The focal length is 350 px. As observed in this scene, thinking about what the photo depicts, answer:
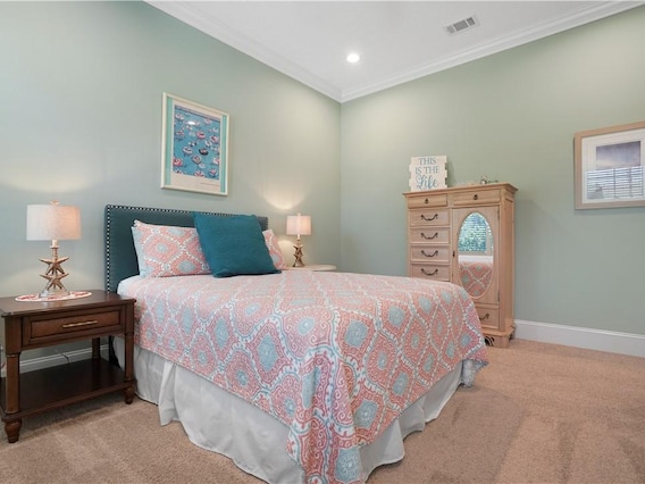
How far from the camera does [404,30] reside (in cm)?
336

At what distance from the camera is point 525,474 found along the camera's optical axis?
141 centimetres

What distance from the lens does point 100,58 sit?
256 cm

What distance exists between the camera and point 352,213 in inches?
187

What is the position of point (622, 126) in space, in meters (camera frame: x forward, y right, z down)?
(2.95, 2.53, -0.97)

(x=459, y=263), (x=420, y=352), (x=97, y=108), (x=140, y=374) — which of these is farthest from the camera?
(x=459, y=263)

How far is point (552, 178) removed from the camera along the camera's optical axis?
3290 millimetres

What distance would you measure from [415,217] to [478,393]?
1.93 meters

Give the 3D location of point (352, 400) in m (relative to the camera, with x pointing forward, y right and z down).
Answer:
(1.19, 0.10, 0.54)

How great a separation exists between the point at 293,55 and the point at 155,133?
1.83 meters

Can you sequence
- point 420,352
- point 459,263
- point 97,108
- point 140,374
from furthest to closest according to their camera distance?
point 459,263, point 97,108, point 140,374, point 420,352

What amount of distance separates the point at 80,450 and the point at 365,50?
13.1 feet

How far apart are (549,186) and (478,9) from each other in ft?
5.66

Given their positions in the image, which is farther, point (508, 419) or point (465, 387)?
point (465, 387)

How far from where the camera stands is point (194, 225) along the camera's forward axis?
2.92 metres

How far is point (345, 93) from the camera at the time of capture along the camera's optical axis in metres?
4.74

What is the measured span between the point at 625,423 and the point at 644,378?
871mm

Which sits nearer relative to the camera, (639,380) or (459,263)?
(639,380)

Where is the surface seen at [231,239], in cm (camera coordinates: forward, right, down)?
(266, -70, -2)

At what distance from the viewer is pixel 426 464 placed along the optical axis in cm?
146

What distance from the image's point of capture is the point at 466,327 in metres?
2.17

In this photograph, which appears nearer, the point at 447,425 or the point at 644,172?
the point at 447,425

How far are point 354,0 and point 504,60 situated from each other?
5.61ft
